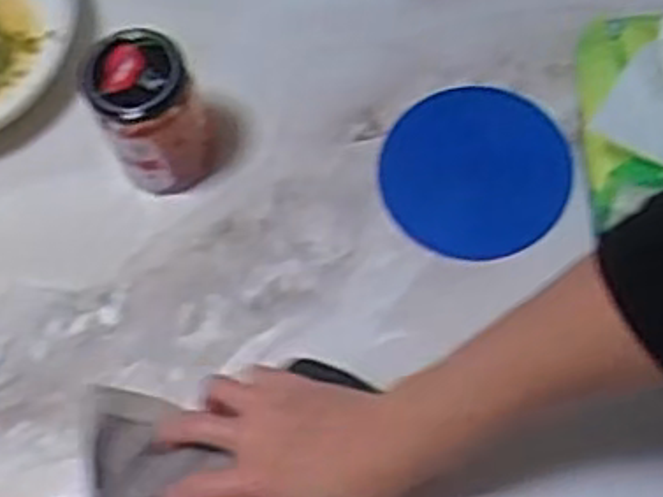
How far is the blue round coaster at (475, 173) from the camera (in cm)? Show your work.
Endpoints: (377, 173), (573, 173)
Actual size ≈ 13.3 cm
Size in the image = 573 − 377 = 196 px
Focal length ≈ 1090 px
Depth = focal length × actual size / size in the image = 1090 × 13.3 / 196 = 74.0 cm
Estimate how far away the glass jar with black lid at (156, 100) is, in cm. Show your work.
Endpoints: (112, 33), (190, 188)
Actual size ≈ 11.2 cm
Size in the image = √((190 − 112)² + (188 − 33)²) = 174 px
Depth = focal length × actual size / size in the image = 1090 × 11.2 / 174 = 70.2 cm
